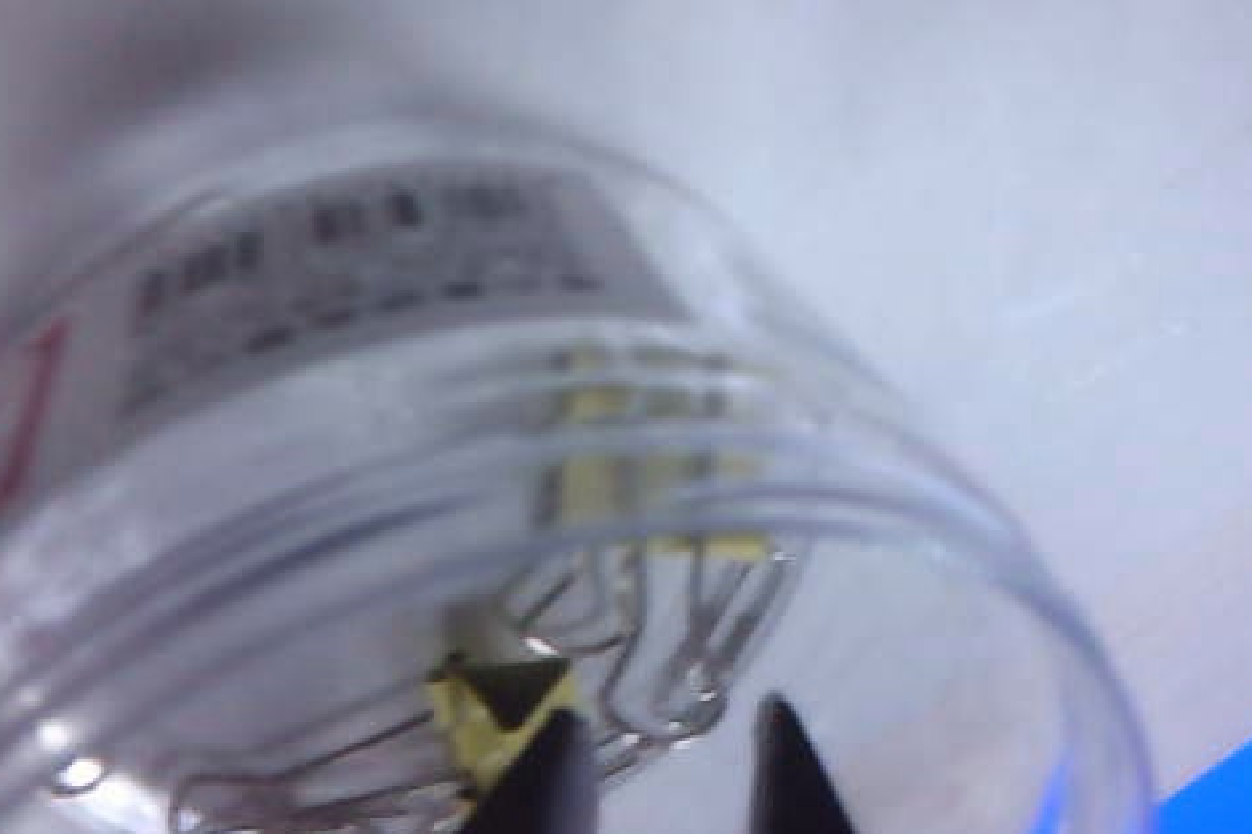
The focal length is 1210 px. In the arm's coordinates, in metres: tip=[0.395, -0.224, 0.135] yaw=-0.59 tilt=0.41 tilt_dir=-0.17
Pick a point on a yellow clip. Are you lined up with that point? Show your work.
Yellow clip: pixel (494, 712)
Where the gripper would land: (576, 489)
Gap right in the picture ≈ -0.011 m
Gap up in the picture ≈ -0.025 m
Picture right, in the arm's axes = (cos(yaw), sin(yaw)) = (cos(-0.59), sin(-0.59)) = (0.831, -0.556)
Picture up, in the arm's axes = (-sin(yaw), cos(yaw)) = (0.556, 0.831)
Move = gap right × picture right + gap up × picture up = -0.011 × (0.831, -0.556) + (-0.025) × (0.556, 0.831) = (-0.023, -0.015) m
Goal = tip + move = (0.395, -0.224) + (-0.023, -0.015) = (0.372, -0.239) m
Distance to move = √((-0.023)² + (-0.015)²) = 0.027 m
Lined up (within 0.02 m)? 0.027 ≥ 0.02, so no
